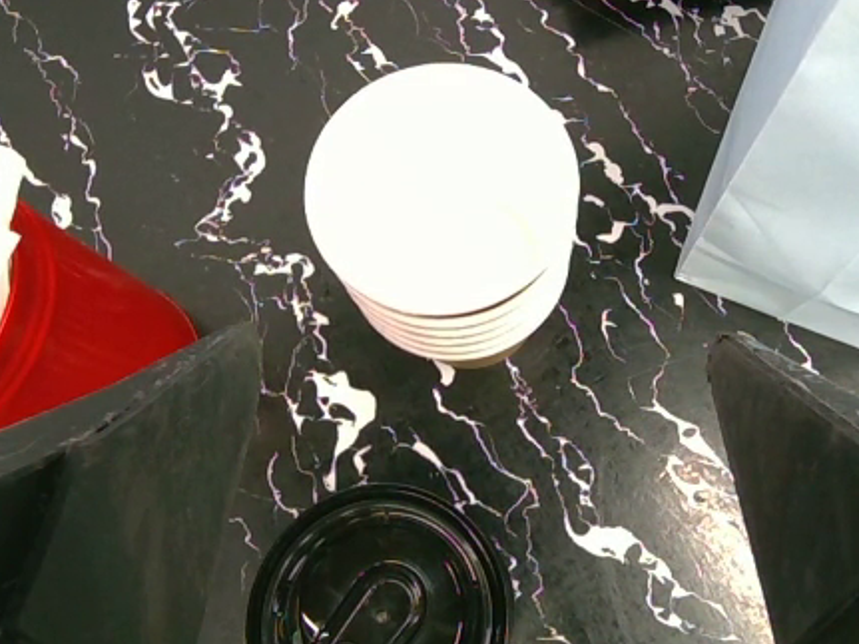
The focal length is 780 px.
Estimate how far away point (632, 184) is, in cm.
41.5
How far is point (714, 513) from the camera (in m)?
0.359
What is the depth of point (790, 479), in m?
0.113
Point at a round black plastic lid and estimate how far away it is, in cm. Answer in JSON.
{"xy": [377, 605], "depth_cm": 28.0}
